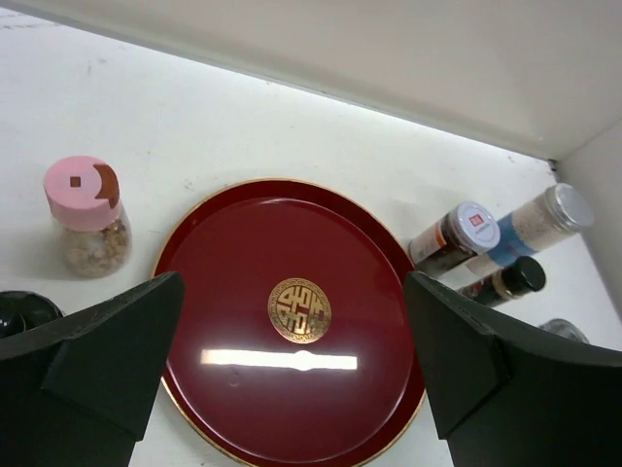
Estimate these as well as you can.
camera range to the point at (204,165) - 442 mm
the tray near (244,243) z distance from camera - 411 mm
front-most of the point at (407,384), the pink-capped shaker near (86,214) - The pink-capped shaker near (86,214)
3D distance between the point at (509,428) and the pink-capped shaker near (86,214) - 280 mm
measured depth of the point at (410,402) - 382 mm
